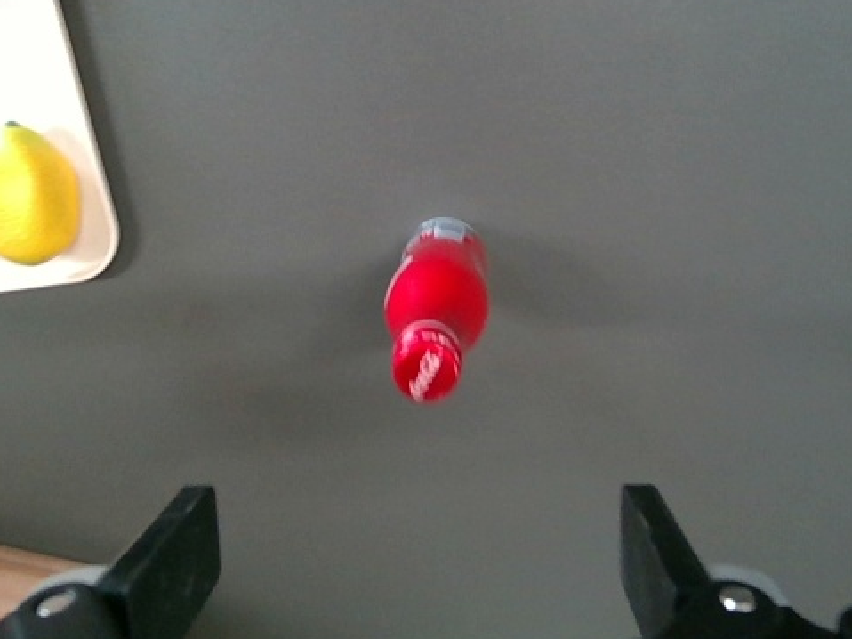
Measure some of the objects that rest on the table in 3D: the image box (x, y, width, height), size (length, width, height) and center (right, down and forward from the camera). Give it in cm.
1. red bottle: [384, 217, 105, 185], [4.3, 4.2, 17.3], [0.7, -1.9, 34.2] cm

